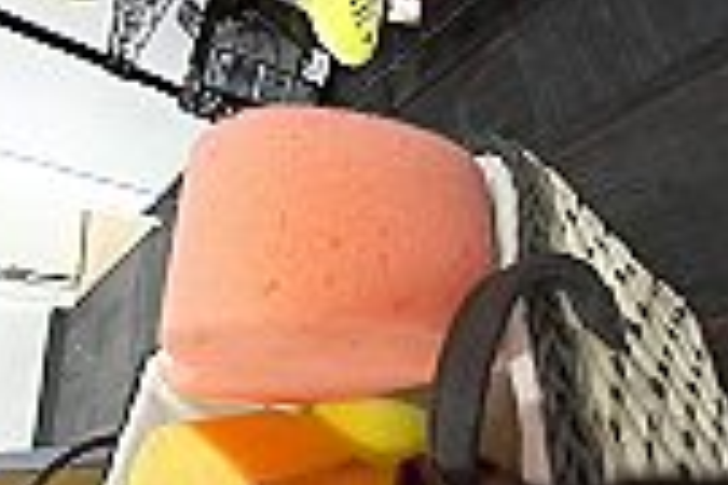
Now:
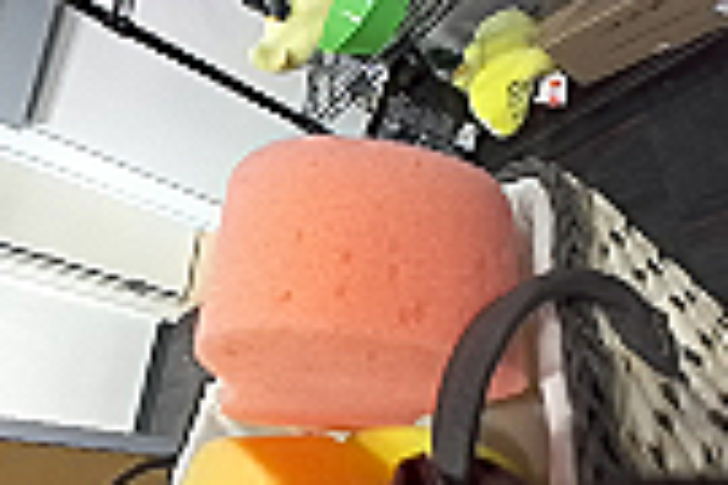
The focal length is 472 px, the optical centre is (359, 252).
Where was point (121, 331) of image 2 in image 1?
[5, 325]
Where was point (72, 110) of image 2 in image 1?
out of view
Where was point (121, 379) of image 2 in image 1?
[12, 383]
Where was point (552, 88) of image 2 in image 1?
[404, 1]
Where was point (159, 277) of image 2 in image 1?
[41, 262]
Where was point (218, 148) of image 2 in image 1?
[53, 106]
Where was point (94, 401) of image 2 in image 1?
out of view
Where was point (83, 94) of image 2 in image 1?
out of view
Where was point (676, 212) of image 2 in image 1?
[545, 140]
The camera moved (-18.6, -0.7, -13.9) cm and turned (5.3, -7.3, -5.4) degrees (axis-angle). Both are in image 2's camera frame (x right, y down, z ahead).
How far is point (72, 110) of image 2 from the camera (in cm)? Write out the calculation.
Match in image 1: out of view, so can't triangulate
Depth: about 149.8 cm
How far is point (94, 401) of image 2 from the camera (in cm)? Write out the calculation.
Match in image 1: out of view, so can't triangulate
Depth: about 272.0 cm
